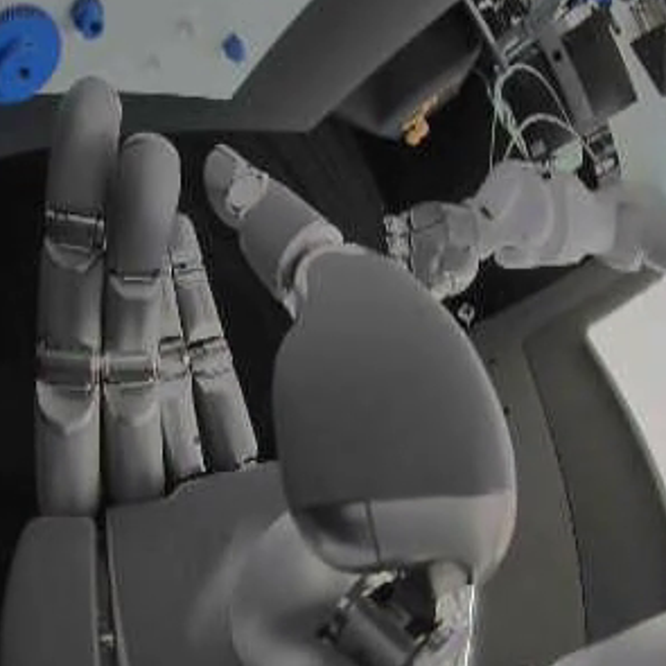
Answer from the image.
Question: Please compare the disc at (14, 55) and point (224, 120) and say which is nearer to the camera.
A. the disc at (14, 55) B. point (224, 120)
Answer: A.

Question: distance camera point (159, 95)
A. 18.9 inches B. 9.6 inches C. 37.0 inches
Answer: B.

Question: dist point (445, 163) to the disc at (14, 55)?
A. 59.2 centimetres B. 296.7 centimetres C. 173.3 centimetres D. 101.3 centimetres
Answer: B.

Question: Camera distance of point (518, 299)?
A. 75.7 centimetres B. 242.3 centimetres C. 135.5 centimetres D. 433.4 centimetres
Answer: B.

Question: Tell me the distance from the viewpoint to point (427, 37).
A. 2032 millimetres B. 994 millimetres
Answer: B.

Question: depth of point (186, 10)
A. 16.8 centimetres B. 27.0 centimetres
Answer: A.

